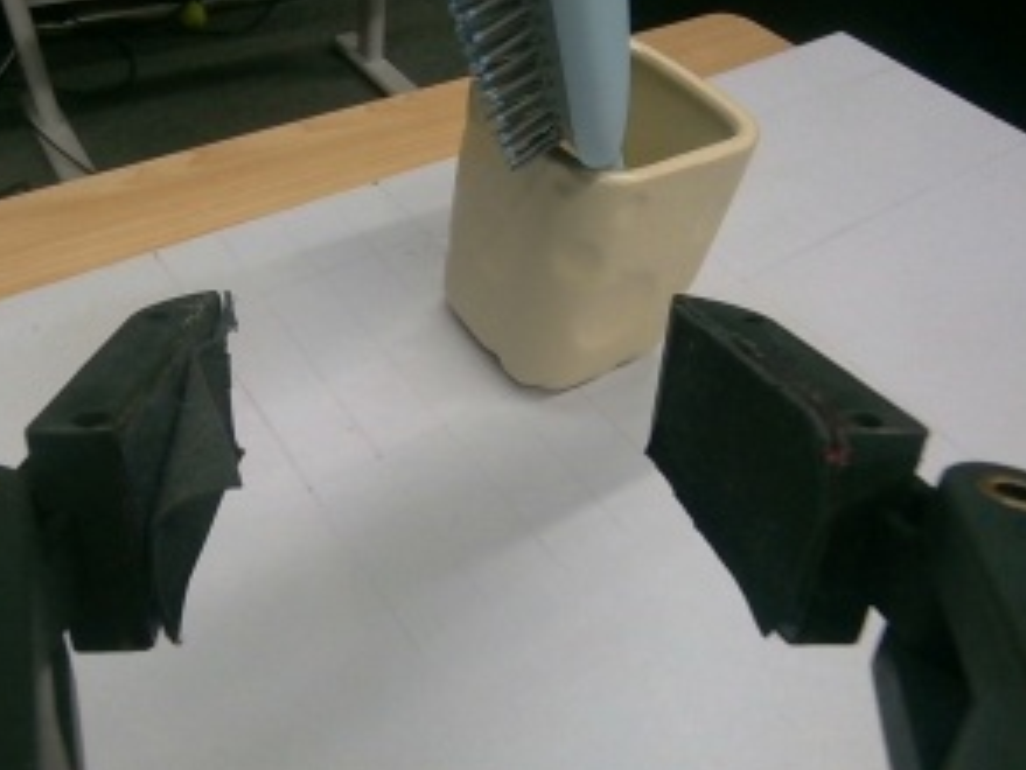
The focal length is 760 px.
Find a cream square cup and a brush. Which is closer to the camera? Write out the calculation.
Cream square cup: at (579, 243), depth: about 24.8 cm
Brush: at (544, 26), depth: about 18.4 cm
Comparison: 18.4 < 24.8
Closer: brush
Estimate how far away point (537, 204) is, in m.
0.25
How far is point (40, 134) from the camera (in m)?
1.50
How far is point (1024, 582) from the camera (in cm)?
6.1
